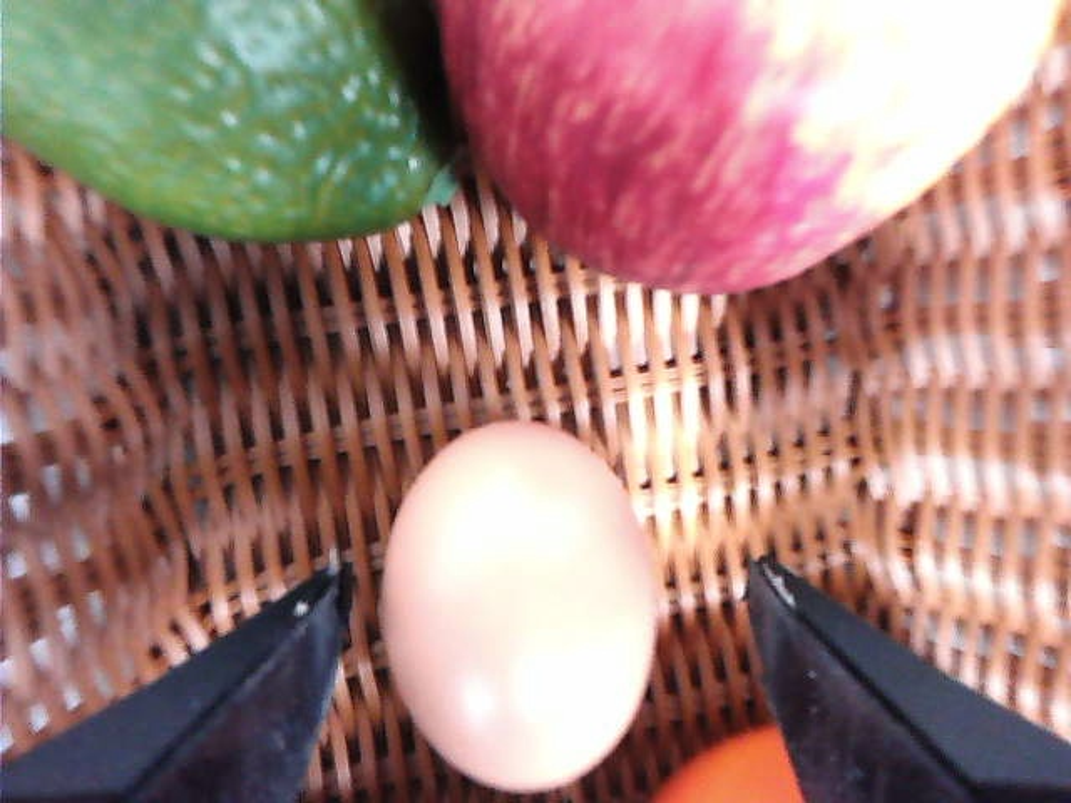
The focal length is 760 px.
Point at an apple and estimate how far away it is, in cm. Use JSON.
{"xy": [722, 116], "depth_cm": 7.2}
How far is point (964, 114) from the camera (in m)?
0.081
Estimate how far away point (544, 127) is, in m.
0.081
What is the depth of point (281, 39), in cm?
8.7
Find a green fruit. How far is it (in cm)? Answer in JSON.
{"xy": [201, 109], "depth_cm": 8.8}
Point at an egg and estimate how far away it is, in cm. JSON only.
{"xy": [517, 603], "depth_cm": 10.7}
